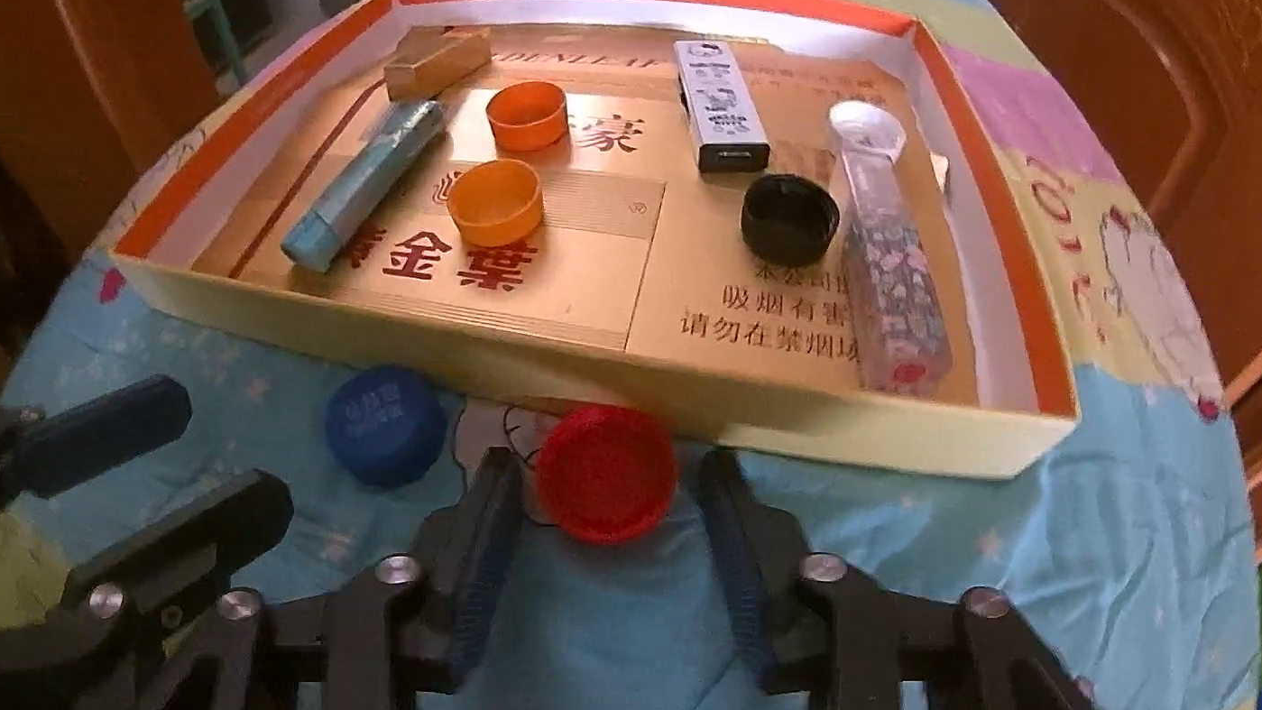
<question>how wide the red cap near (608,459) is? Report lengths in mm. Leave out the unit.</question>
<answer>30</answer>
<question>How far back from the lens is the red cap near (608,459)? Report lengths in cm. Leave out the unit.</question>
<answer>11.9</answer>
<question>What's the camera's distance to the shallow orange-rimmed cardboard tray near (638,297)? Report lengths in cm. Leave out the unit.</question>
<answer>15.7</answer>
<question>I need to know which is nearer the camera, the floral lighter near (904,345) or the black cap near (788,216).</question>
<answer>floral lighter</answer>
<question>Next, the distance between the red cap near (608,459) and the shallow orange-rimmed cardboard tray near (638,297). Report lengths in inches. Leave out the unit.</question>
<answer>2.1</answer>
